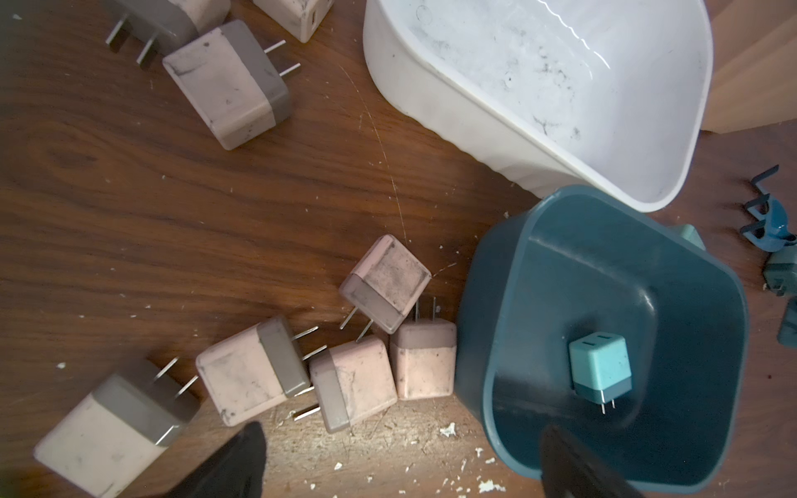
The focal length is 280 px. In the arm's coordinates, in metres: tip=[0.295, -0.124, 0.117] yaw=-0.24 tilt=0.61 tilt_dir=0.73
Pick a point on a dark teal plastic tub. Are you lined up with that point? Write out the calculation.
Dark teal plastic tub: at (579, 267)
Going straight down, the gripper lands at: (353, 359)
Error right in the picture ≈ 0.207 m
Error up in the picture ≈ 0.051 m
Picture right, in the arm's axes = (cos(yaw), sin(yaw)) = (cos(-0.24), sin(-0.24)) = (0.971, -0.238)
Picture up, in the arm's axes = (-sin(yaw), cos(yaw)) = (0.238, 0.971)
Move = error right × picture right + error up × picture up = 0.207 × (0.971, -0.238) + 0.051 × (0.238, 0.971) = (0.213, 0.000) m
New position = tip + move = (0.295, -0.124) + (0.213, 0.000) = (0.508, -0.124) m
Length of the move = √(0.213² + 0.000²) = 0.213 m
Lined up (within 0.02 m)? 0.213 ≥ 0.02, so no
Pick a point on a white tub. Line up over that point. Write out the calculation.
White tub: at (565, 89)
Going straight down, the gripper lands at: (353, 359)
Error right in the picture ≈ 0.186 m
Error up in the picture ≈ 0.194 m
Picture right, in the arm's axes = (cos(yaw), sin(yaw)) = (cos(-0.24), sin(-0.24)) = (0.971, -0.238)
Picture up, in the arm's axes = (-sin(yaw), cos(yaw)) = (0.238, 0.971)
Move = error right × picture right + error up × picture up = 0.186 × (0.971, -0.238) + 0.194 × (0.238, 0.971) = (0.227, 0.144) m
New position = tip + move = (0.295, -0.124) + (0.227, 0.144) = (0.522, 0.020) m
Length of the move = √(0.227² + 0.144²) = 0.269 m
Lined up before moving (within 0.02 m)? 0.269 ≥ 0.02, so no
